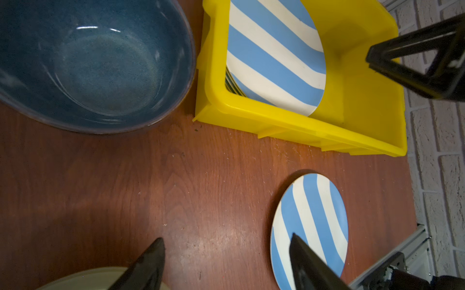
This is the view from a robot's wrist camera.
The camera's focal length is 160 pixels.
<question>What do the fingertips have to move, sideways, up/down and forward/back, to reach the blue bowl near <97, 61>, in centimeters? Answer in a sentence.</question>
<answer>It's 12.9 centimeters left, 8.9 centimeters up and 12.4 centimeters forward.</answer>
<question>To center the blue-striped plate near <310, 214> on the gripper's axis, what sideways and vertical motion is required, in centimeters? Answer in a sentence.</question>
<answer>The in-plane displacement from the gripper axis to the blue-striped plate near <310, 214> amounts to 15.0 centimeters right and 14.0 centimeters down.</answer>
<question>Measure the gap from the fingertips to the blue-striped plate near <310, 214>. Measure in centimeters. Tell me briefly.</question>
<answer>My estimate: 25.5 centimeters.</answer>
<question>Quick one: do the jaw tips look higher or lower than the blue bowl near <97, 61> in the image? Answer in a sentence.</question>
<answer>In the image, the jaw tips appear lower than the blue bowl near <97, 61>.</answer>
